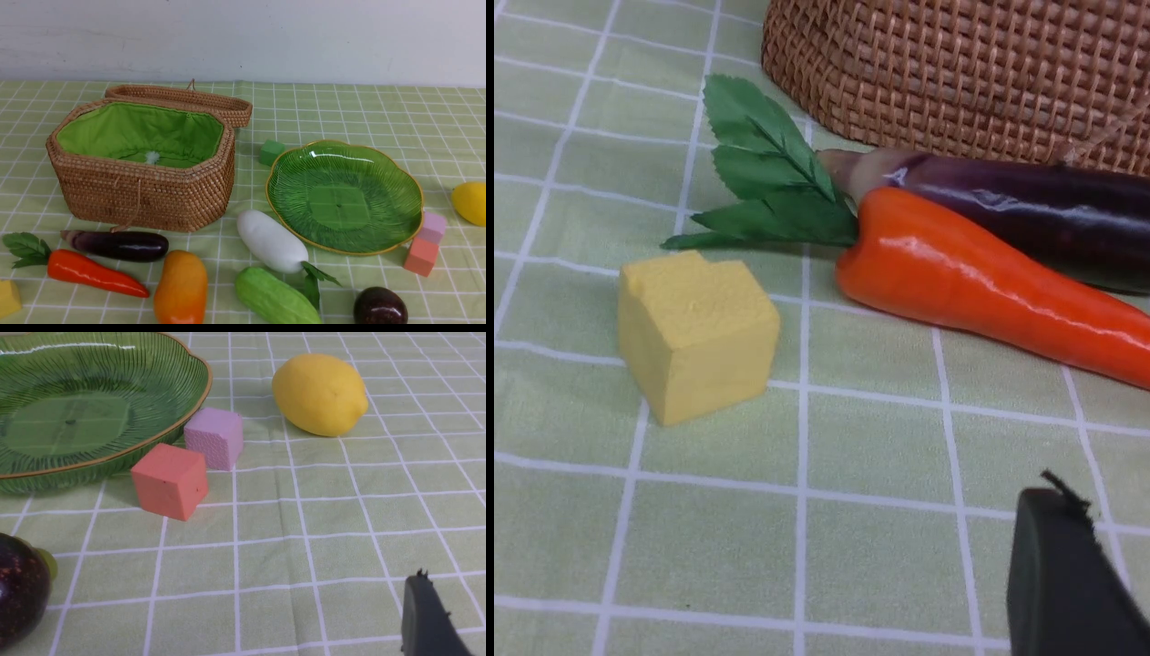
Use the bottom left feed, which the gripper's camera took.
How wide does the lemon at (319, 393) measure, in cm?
8.3 cm
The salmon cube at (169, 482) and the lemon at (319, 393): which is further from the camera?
the lemon
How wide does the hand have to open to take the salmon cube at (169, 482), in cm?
5.8 cm
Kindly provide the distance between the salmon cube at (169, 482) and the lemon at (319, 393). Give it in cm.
14.8 cm
